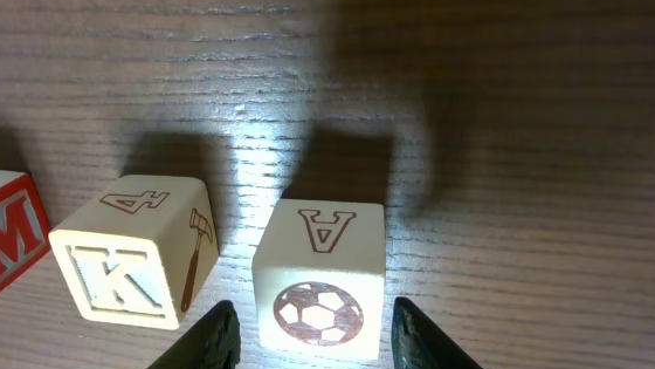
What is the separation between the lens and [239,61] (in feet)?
0.309

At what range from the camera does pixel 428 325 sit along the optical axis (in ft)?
0.254

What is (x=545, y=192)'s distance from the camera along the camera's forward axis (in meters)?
0.101

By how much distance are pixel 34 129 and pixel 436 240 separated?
125mm

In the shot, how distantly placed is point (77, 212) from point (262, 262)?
0.051 metres

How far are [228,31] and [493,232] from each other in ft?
0.290

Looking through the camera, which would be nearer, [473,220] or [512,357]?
[473,220]

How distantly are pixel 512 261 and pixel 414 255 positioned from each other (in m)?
0.028

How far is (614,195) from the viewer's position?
0.326 ft

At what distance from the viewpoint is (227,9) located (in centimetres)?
8.9

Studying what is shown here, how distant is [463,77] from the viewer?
9.1 centimetres

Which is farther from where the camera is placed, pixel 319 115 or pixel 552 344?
pixel 552 344

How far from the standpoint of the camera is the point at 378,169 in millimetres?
103

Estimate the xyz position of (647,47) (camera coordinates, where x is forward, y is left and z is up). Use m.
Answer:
(0.084, -0.068, 0.029)

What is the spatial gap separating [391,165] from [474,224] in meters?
0.029

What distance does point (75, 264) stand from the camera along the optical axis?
0.092 meters

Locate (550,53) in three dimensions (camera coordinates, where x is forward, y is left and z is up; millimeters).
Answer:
(86, -49, 29)

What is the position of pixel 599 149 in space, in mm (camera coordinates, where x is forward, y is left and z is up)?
(95, -66, 8)

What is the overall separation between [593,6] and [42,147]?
0.148 meters

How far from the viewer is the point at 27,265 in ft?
0.388

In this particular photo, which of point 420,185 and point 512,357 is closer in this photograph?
point 420,185
